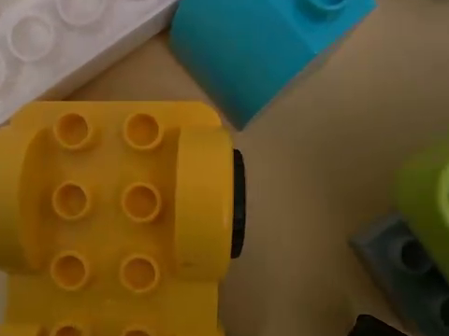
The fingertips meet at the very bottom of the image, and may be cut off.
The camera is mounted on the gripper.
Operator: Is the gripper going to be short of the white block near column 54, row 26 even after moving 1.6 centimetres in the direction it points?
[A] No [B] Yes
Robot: [B]
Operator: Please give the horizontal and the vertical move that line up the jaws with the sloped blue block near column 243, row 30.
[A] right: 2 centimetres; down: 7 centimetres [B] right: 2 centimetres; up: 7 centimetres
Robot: [B]
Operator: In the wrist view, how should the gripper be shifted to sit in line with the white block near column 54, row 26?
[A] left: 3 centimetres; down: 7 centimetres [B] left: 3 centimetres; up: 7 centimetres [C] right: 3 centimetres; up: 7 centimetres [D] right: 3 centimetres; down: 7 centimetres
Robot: [B]
